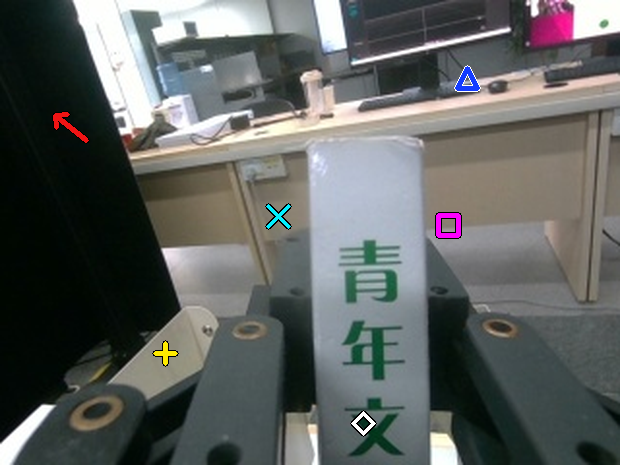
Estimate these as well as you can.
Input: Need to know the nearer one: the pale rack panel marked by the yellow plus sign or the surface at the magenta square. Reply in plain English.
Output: The pale rack panel marked by the yellow plus sign, by the look of it.
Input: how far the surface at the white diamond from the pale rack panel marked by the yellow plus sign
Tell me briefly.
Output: Looks like 0.26 m.
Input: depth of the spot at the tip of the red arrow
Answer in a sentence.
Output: The camera is 1.24 m from the spot at the tip of the red arrow.
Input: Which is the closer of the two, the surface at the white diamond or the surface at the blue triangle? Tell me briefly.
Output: Looks like the surface at the white diamond.
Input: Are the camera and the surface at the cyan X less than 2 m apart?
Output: yep
